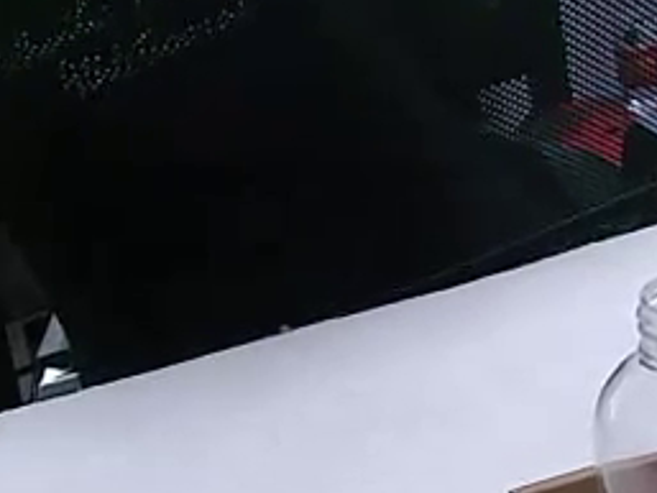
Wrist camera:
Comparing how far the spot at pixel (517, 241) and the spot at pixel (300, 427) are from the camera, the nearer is the spot at pixel (300, 427).
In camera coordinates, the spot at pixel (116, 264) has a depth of 74.5 centimeters.
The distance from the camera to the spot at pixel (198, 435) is 46.9 centimeters.
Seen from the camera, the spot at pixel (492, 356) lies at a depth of 46.5 centimeters.
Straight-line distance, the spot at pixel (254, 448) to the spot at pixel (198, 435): 3.3 centimeters.
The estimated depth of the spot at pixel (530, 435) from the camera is 40.9 centimeters.
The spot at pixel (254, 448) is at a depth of 44.8 centimeters.
